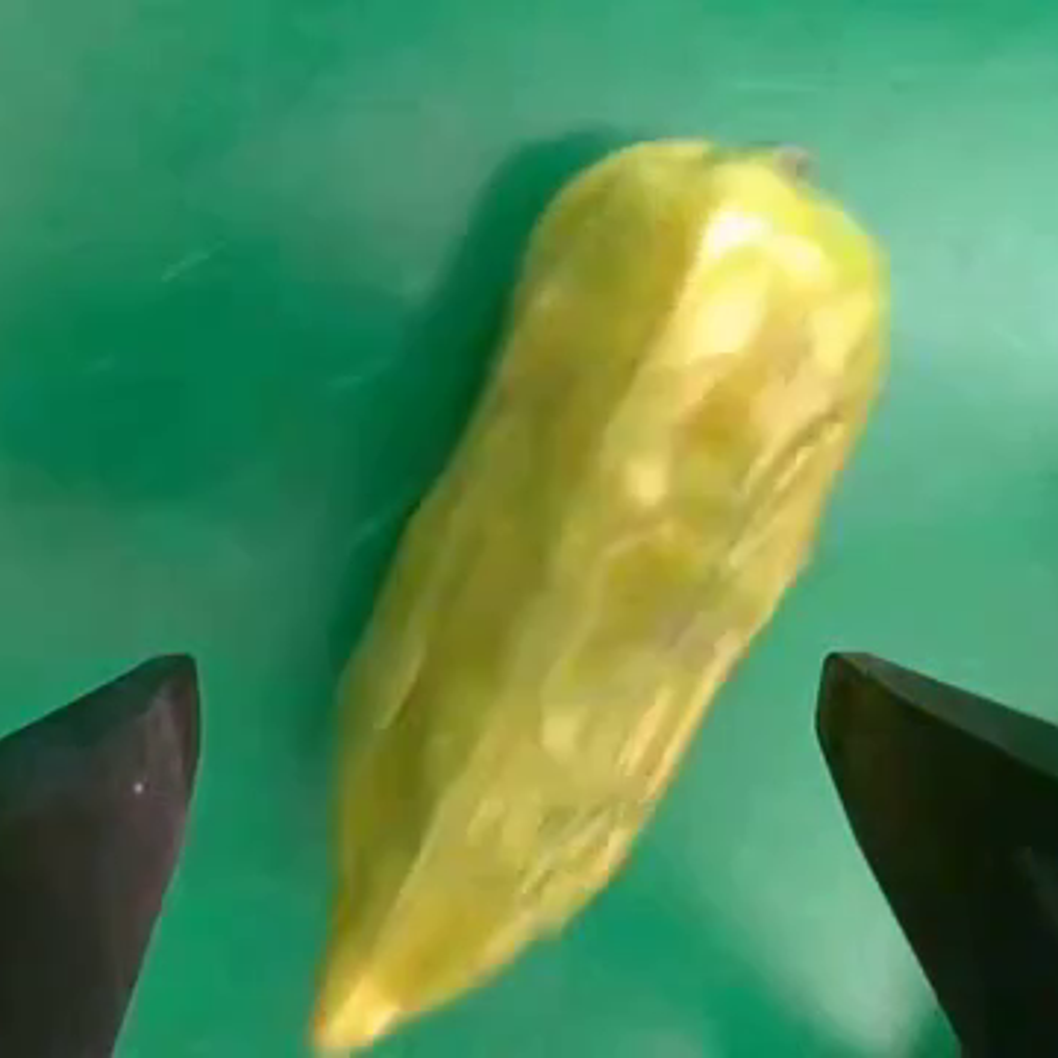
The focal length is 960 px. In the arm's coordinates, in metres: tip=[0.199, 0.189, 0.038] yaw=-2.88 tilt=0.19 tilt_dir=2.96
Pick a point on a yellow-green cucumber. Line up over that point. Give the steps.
Yellow-green cucumber: at (606, 559)
Going straight down, the gripper lands at: (510, 649)
Error right in the image ≈ 0.011 m
Error up in the image ≈ 0.011 m
Image right, in the arm's axes = (cos(yaw), sin(yaw)) = (cos(-2.88), sin(-2.88)) = (-0.966, -0.259)
Image up, in the arm's axes = (-sin(yaw), cos(yaw)) = (0.259, -0.966)
Move = error right · image right + error up · image up = 0.011 · (-0.966, -0.259) + 0.011 · (0.259, -0.966) = (-0.008, -0.013) m
New position = tip + move = (0.199, 0.189) + (-0.008, -0.013) = (0.191, 0.176) m
Length of the move = √((-0.008)² + (-0.013)²) = 0.015 m
Lined up already (within 0.02 m)? 0.015 < 0.02, so yes
